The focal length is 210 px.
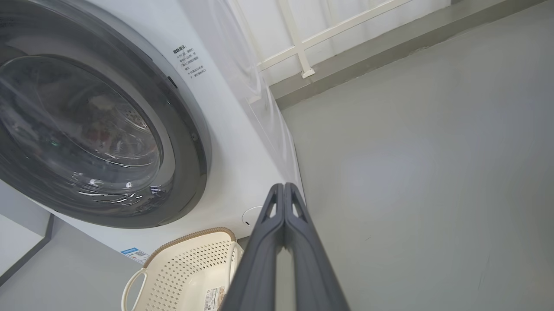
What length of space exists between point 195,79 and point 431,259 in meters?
0.527

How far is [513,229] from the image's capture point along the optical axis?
367mm

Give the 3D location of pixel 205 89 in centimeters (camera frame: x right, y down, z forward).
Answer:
(-11.2, -10.4, 33.5)

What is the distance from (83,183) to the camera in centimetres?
45.0

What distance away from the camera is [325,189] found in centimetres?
62.6

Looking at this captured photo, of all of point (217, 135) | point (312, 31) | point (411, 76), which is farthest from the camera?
point (312, 31)

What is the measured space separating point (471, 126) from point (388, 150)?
0.219 m

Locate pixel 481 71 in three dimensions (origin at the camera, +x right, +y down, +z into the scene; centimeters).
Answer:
(70.8, -29.0, 70.2)

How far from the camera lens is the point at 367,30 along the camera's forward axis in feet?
3.595

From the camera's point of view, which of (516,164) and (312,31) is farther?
(312,31)

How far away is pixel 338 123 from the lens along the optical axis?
843 mm

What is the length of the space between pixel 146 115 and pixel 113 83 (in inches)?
2.37

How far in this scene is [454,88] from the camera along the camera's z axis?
0.702 metres

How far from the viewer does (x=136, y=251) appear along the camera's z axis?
2.032ft

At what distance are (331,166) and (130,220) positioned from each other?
22.10 inches

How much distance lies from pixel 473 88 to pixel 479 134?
0.750ft

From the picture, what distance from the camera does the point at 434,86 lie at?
0.758m

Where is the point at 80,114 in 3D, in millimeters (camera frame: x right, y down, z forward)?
(-375, -79, 395)

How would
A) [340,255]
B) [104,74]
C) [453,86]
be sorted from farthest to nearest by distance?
[453,86]
[340,255]
[104,74]

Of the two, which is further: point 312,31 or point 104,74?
point 312,31

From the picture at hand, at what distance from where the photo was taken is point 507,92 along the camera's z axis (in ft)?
1.942

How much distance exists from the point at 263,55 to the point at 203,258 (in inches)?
36.80

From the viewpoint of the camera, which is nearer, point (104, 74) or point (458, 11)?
point (104, 74)
